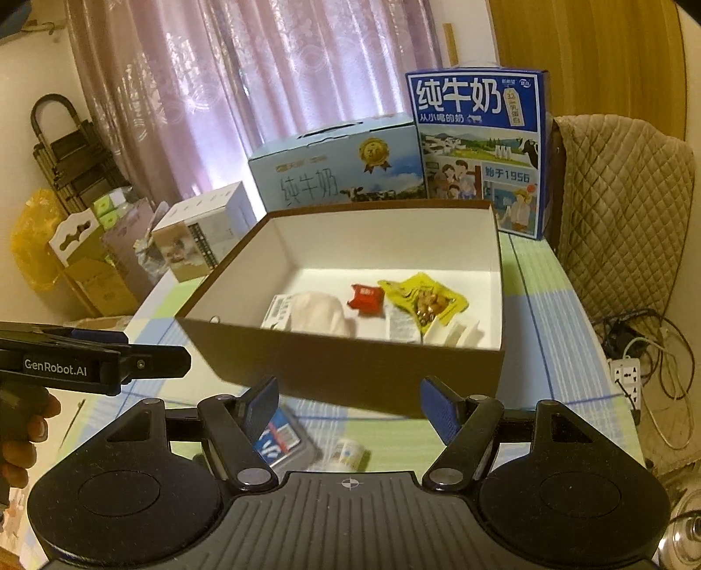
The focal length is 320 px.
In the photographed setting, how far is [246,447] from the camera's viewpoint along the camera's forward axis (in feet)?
0.221

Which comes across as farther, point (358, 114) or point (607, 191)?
point (358, 114)

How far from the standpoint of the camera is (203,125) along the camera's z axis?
1.317 meters

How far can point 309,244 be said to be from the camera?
522 millimetres

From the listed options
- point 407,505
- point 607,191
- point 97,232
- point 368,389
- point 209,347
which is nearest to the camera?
point 407,505

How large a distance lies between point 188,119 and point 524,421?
175.8 cm

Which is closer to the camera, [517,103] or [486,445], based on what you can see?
[486,445]

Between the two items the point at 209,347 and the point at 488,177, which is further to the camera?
the point at 488,177

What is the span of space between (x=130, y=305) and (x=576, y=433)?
4.645 feet

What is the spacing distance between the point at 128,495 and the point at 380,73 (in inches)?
57.31

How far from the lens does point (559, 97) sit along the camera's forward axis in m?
0.424

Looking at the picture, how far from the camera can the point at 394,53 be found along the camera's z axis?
1.019 metres

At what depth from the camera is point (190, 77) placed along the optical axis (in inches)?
44.97

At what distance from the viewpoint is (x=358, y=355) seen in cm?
26.8

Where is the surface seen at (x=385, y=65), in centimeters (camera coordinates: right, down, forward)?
(14.7, -97.7, 108.0)

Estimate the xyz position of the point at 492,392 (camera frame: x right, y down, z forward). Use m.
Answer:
(0.120, 0.074, 0.251)

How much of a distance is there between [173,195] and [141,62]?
2.635ft

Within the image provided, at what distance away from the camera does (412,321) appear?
40.5 centimetres

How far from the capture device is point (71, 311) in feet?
4.004

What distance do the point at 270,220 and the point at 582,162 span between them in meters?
0.571

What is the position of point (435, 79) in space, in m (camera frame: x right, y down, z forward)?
(0.133, -0.350, 0.412)

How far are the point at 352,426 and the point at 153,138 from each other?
5.907ft

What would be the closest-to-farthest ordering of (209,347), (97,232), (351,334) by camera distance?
1. (209,347)
2. (351,334)
3. (97,232)
